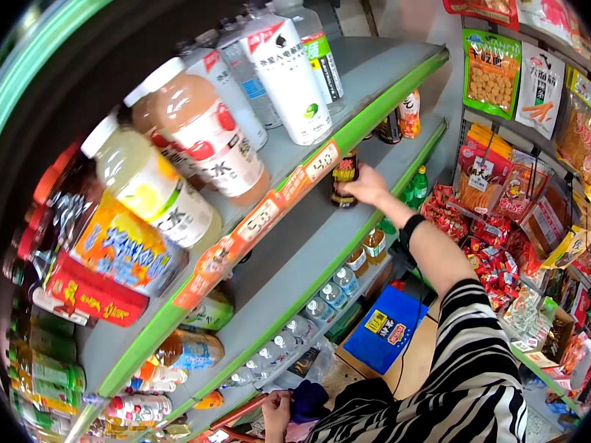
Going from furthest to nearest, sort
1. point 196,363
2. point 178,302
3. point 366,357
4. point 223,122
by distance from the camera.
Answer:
1. point 366,357
2. point 196,363
3. point 178,302
4. point 223,122

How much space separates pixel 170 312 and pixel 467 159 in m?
0.772

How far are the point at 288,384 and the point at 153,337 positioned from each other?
0.880 meters

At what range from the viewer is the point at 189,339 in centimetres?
39.9

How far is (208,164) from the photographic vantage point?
0.739ft

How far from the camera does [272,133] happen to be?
0.380 m

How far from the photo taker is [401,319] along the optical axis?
2.179 feet

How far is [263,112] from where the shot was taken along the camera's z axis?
355mm

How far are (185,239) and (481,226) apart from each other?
93.7cm

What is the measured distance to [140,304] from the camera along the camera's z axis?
0.247 meters

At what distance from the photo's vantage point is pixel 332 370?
1.120 meters

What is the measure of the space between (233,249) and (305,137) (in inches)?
7.02

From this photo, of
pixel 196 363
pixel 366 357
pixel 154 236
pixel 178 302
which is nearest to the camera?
pixel 154 236

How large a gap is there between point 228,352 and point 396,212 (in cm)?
49.6

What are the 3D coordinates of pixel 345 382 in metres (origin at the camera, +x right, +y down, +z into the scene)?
(0.281, 0.916, 1.036)

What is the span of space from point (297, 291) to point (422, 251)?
0.945 ft

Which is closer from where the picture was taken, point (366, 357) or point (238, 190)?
point (238, 190)

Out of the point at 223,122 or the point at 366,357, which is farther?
the point at 366,357

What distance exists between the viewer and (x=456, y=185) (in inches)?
23.04

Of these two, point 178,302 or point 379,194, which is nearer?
point 178,302

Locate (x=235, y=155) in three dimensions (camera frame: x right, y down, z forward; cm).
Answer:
(-6.5, -7.1, 23.1)

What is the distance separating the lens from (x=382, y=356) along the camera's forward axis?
2.048ft

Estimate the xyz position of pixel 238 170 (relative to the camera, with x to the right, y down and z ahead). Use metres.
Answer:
(-0.063, -0.057, 0.242)
